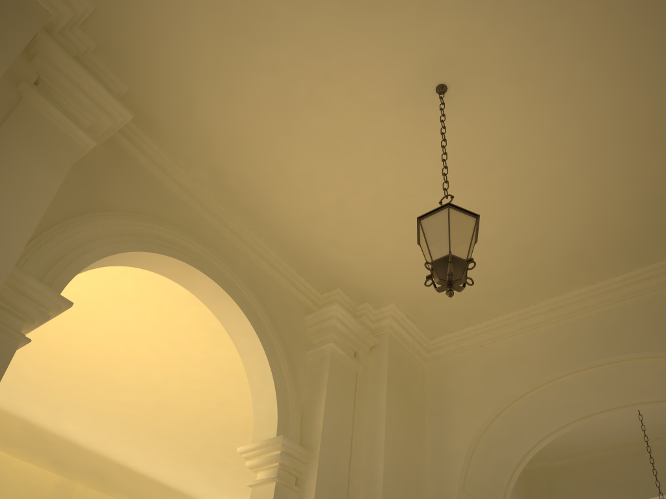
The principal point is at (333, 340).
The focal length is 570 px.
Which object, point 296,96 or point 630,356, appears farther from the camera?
point 630,356

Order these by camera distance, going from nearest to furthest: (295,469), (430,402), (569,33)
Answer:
(569,33), (295,469), (430,402)

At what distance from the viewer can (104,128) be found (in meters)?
5.24

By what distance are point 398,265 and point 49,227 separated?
399 cm

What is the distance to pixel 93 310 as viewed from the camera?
8718 mm

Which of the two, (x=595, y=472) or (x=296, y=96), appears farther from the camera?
(x=595, y=472)

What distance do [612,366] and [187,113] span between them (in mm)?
5617

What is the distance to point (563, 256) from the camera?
6820 millimetres

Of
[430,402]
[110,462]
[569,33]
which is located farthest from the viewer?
[110,462]

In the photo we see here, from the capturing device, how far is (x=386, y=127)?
5648 millimetres

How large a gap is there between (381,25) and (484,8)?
852 millimetres

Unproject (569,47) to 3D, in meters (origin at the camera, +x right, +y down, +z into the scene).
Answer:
(2.03, -2.51, 4.88)

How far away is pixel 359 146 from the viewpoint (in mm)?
5852

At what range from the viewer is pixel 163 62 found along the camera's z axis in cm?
531

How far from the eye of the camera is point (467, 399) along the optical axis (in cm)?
767

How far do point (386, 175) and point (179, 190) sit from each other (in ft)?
7.42

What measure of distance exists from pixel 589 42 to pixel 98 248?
462cm

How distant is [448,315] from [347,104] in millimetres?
3408

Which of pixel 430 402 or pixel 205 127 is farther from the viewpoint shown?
pixel 430 402

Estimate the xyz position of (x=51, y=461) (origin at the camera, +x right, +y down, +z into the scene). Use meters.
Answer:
(-6.84, 2.95, 13.82)

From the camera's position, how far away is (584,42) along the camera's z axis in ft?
15.9

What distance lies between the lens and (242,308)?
6457mm

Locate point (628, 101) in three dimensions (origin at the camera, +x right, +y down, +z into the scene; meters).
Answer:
(2.71, -2.19, 5.21)
